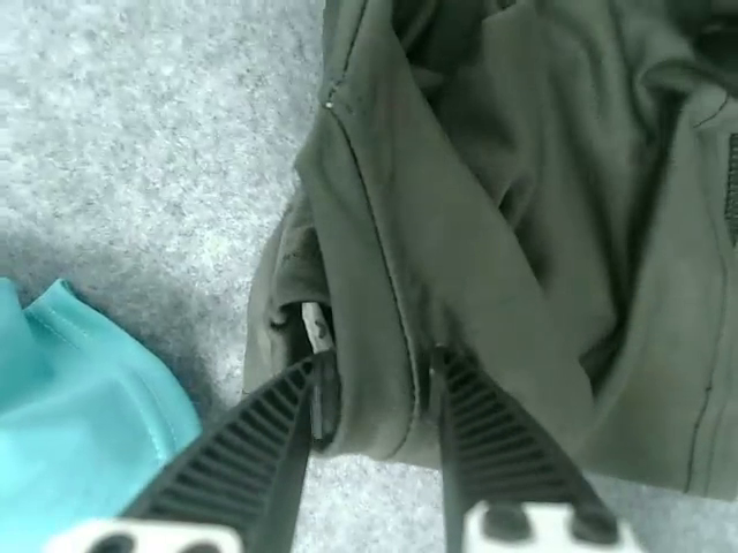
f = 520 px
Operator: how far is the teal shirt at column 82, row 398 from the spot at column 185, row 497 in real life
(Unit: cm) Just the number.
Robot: 10.6
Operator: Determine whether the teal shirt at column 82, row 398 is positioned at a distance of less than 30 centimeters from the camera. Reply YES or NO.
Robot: YES.
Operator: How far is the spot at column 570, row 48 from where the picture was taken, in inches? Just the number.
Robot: 6.7
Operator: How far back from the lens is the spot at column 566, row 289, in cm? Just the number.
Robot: 18.8
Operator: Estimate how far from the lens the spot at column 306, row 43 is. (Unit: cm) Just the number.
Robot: 18.1
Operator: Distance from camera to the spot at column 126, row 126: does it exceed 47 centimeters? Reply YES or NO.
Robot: NO.
